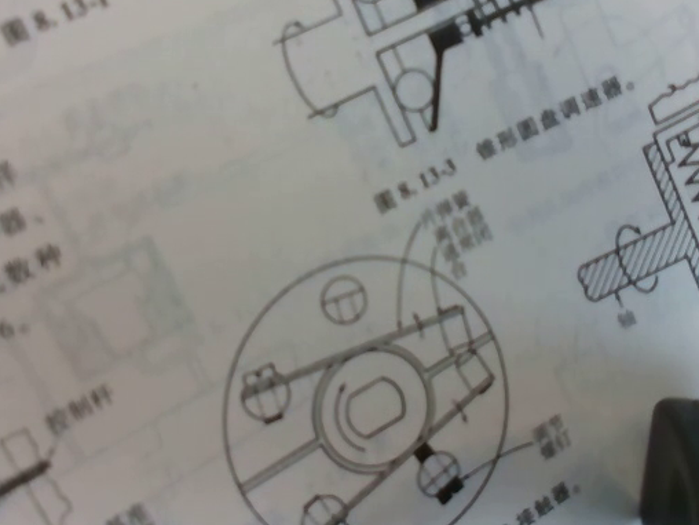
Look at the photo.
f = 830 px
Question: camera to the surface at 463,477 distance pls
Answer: Close to 115 mm.

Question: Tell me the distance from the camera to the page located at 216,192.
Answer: Depth: 107 mm.

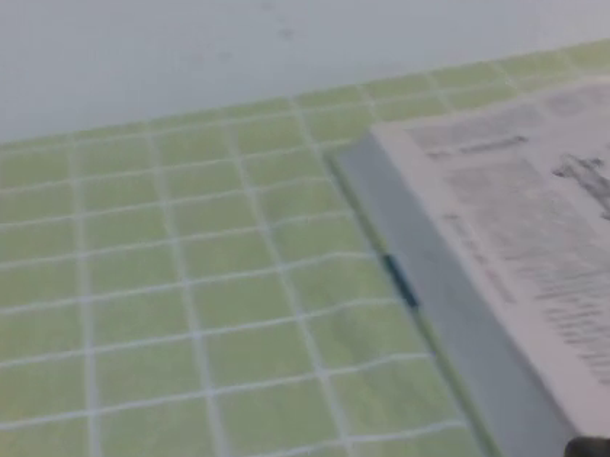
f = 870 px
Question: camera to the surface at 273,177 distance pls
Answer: Close to 512 mm.

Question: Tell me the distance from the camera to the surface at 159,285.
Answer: Depth: 427 mm.

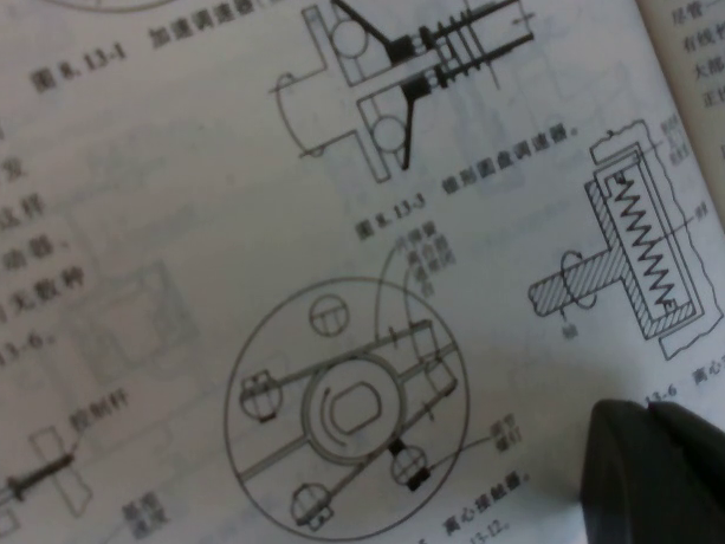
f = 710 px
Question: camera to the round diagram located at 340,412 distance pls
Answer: Close to 110 mm.

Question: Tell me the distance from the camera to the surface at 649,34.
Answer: Depth: 131 mm.

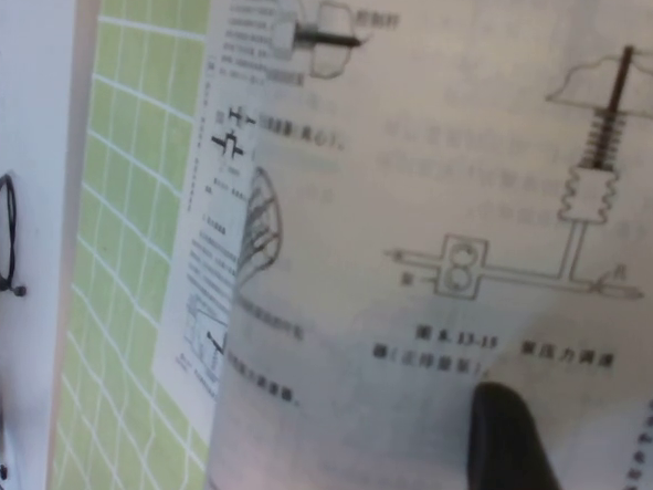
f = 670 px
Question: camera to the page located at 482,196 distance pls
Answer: Close to 124 mm.

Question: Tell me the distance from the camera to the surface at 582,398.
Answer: Depth: 124 mm.

